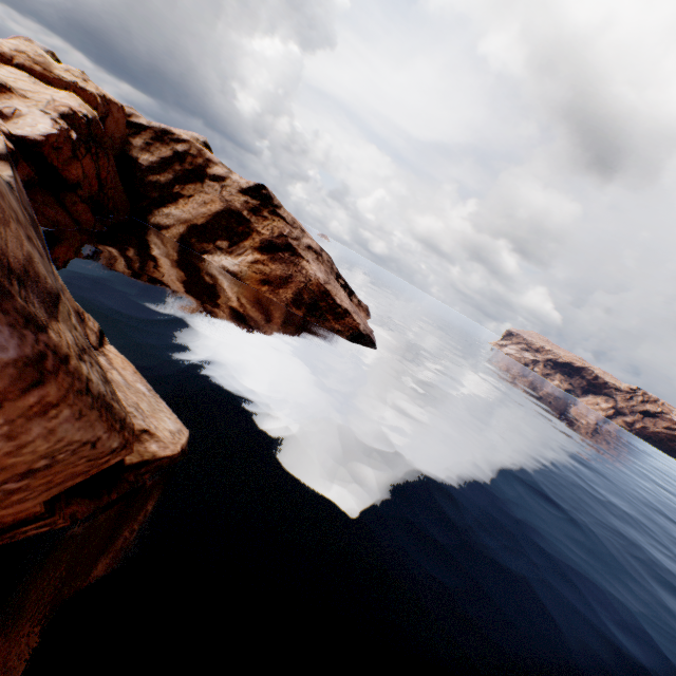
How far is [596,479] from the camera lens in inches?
1505

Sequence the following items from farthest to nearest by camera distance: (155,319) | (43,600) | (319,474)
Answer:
(155,319)
(319,474)
(43,600)

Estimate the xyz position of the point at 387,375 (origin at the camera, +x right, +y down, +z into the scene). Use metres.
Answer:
(4.68, 3.57, 32.19)

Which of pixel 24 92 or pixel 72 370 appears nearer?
pixel 72 370

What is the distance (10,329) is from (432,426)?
26284 mm

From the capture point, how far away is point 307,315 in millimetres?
35375

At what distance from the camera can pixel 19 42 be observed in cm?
2659

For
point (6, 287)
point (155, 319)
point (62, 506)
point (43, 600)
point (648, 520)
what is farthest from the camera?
point (648, 520)

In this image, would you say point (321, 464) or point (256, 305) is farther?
point (256, 305)

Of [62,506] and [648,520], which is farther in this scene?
[648,520]

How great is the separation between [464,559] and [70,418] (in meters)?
15.8

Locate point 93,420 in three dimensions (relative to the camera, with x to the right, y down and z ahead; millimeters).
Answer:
(-3603, 1222, 4980)

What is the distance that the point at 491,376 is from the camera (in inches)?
2660

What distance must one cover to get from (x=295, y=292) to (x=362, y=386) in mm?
14036

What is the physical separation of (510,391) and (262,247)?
52494mm

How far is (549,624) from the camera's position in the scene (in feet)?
44.7

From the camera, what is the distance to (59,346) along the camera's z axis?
4.55m

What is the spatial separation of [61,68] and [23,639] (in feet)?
136

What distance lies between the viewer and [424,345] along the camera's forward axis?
192 feet

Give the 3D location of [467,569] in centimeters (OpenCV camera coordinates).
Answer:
(536, 960, 1400)

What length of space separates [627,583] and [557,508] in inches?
206

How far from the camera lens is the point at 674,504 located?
4816cm

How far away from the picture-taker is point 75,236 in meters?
23.6
